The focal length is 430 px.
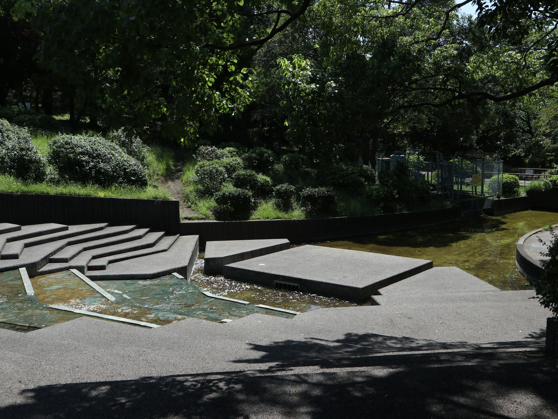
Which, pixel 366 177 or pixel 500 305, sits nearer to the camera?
pixel 500 305

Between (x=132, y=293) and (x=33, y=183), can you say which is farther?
(x=33, y=183)

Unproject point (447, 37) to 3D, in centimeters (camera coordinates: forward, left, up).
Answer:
(2100, -832, 845)

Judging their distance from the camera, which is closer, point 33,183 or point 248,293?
point 248,293

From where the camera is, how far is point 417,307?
6.64 m

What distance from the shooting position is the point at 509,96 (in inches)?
273

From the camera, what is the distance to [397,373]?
3.17m

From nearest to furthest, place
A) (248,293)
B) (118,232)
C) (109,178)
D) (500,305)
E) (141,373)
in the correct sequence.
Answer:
(141,373), (500,305), (248,293), (118,232), (109,178)

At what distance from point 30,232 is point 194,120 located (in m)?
6.01

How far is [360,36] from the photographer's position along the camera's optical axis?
15875mm

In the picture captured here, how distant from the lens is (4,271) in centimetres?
763

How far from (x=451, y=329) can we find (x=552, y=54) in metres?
4.70

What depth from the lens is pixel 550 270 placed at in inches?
164

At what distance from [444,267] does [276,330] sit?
17.6 ft

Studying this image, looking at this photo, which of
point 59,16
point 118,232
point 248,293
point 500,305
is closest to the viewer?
point 59,16

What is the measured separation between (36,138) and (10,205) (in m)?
5.62

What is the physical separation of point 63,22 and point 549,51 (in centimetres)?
710

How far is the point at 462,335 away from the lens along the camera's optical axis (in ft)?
17.3

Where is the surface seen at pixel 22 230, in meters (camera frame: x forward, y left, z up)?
(9.96, 6.00, -0.50)

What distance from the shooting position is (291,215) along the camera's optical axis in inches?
557

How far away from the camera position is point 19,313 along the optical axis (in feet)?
19.2

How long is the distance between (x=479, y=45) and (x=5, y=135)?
67.1 ft

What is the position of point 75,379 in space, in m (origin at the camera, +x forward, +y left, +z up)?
(3.28, 1.57, -1.31)
